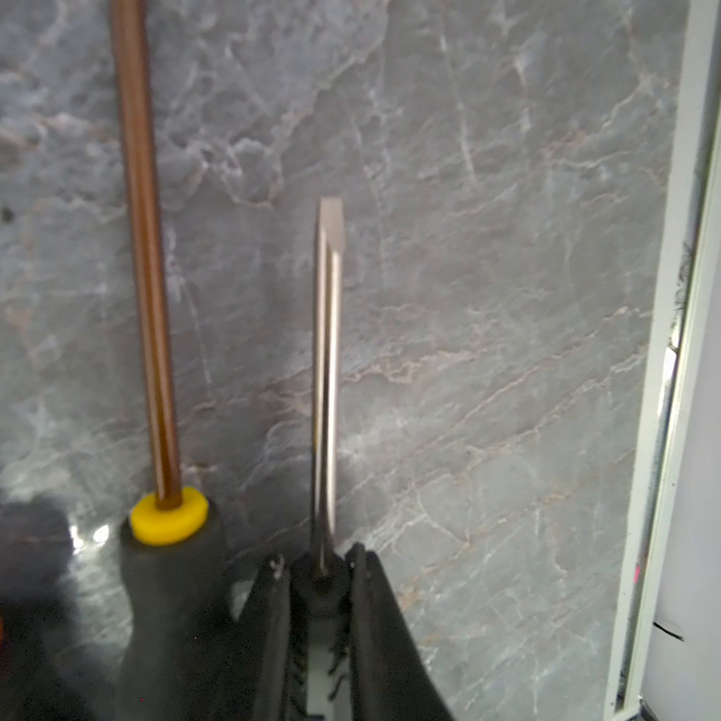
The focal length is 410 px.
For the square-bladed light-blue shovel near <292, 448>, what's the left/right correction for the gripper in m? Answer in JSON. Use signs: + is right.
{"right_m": null}

